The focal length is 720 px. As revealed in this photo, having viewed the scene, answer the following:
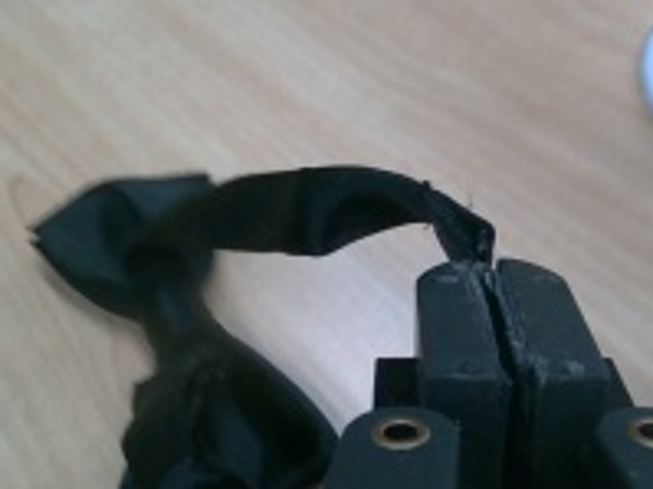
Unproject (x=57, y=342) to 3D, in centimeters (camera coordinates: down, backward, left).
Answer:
(2.5, -18.6, 6.5)

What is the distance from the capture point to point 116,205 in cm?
20.0

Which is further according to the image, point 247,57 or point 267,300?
point 247,57

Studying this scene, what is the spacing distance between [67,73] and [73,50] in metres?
0.01

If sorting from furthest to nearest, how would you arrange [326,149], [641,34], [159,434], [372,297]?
[641,34]
[326,149]
[372,297]
[159,434]

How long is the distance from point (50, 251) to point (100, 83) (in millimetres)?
79

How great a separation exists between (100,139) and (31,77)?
45 mm

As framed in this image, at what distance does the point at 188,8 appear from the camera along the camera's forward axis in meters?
0.28

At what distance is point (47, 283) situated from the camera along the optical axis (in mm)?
199

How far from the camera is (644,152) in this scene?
0.671 feet

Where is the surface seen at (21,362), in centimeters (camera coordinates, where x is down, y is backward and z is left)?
(2.9, -18.3, 7.3)

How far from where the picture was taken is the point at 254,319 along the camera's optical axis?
7.21 inches

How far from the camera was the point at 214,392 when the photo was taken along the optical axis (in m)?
0.16

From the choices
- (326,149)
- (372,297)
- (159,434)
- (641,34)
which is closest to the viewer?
(159,434)

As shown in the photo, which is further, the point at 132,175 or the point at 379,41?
the point at 379,41

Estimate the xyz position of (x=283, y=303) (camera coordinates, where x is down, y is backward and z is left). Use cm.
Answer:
(1.5, -18.5, 1.0)

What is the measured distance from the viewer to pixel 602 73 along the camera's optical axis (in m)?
0.23

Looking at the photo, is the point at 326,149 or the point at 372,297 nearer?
the point at 372,297

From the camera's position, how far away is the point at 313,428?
154 millimetres

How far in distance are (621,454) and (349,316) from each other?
4.64 inches

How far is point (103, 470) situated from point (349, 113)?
12.7cm

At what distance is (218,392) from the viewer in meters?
0.16
